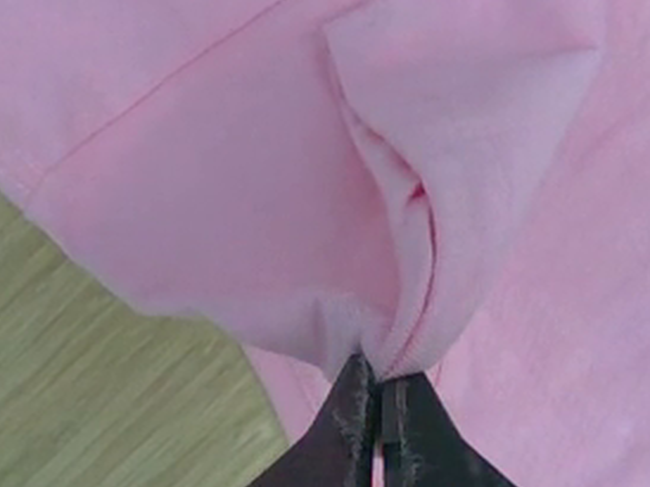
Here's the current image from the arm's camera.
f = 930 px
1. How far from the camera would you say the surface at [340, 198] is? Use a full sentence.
The surface at [340, 198] has a depth from the camera of 289mm.
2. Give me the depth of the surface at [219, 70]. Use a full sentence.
The photo places the surface at [219, 70] at a depth of 289mm.
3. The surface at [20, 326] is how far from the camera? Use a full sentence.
Along the camera's viewing axis, the surface at [20, 326] is 316mm out.
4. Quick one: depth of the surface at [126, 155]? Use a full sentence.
The distance from the camera to the surface at [126, 155] comes out to 294mm.
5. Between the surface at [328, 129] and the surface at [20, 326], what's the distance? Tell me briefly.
The surface at [328, 129] and the surface at [20, 326] are 123mm apart.
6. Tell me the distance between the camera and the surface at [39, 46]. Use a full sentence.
From the viewpoint of this photo, the surface at [39, 46] is 289mm away.
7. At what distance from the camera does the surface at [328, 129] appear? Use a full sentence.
The photo places the surface at [328, 129] at a depth of 288mm.
